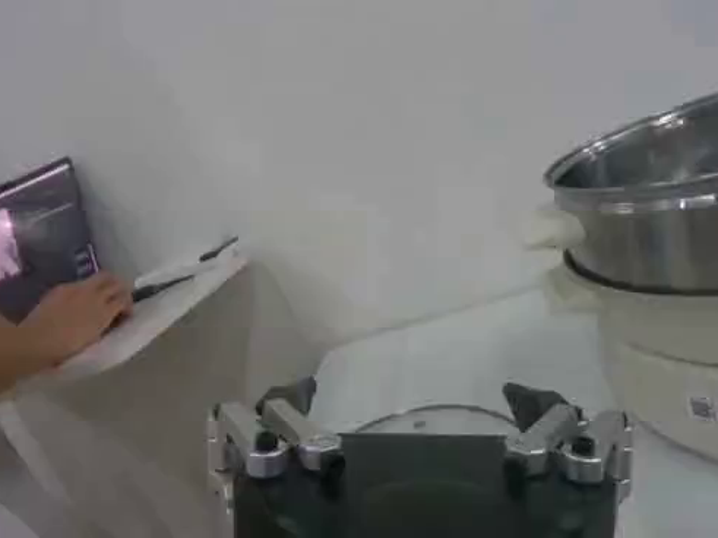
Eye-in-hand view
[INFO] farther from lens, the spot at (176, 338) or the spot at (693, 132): the spot at (176, 338)
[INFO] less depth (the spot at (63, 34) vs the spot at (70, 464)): the spot at (63, 34)
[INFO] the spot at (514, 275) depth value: 73.9 cm
